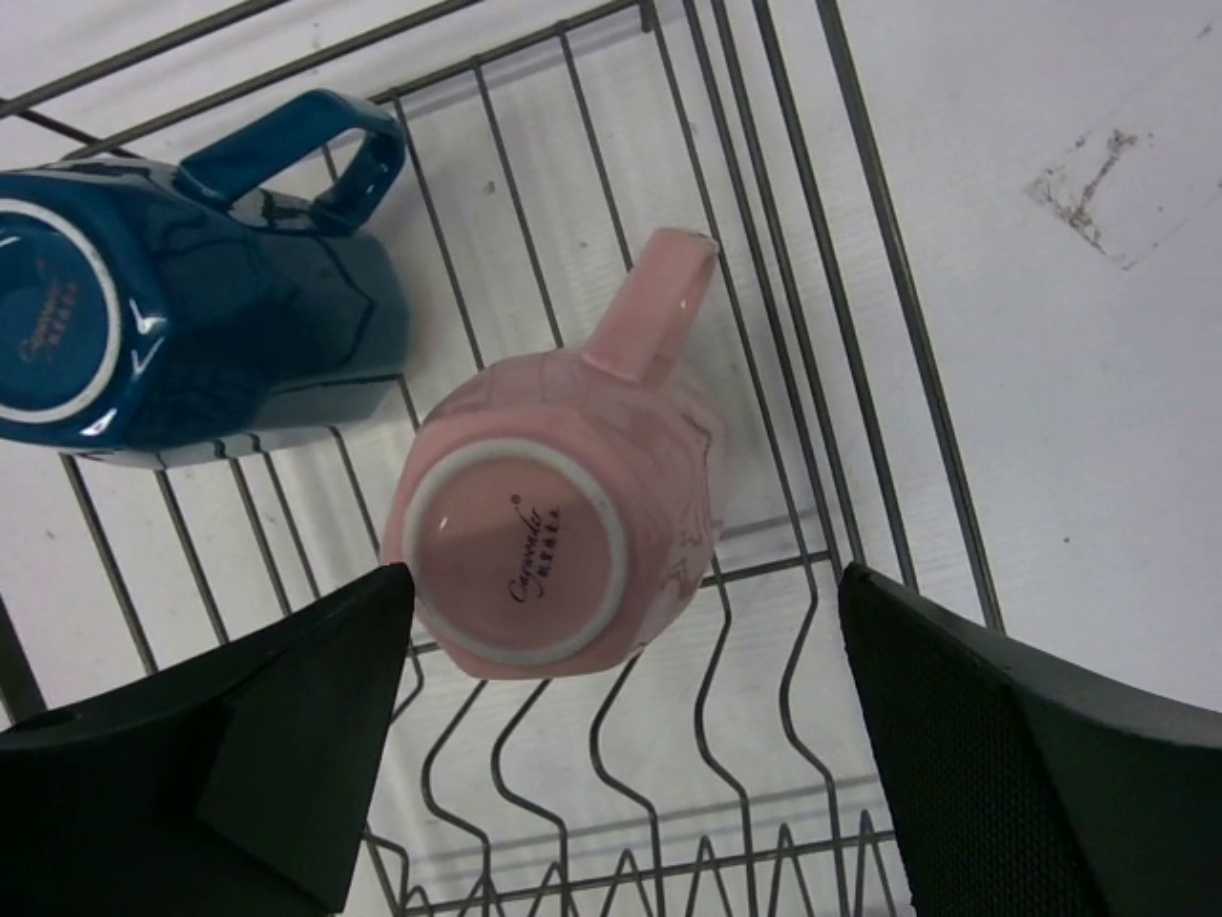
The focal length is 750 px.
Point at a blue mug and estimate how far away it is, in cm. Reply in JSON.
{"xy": [197, 314], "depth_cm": 16.5}
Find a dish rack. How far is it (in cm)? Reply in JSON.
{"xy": [697, 778], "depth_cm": 30.1}
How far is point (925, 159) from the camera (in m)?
0.252
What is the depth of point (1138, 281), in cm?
24.9
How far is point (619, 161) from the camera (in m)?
0.267
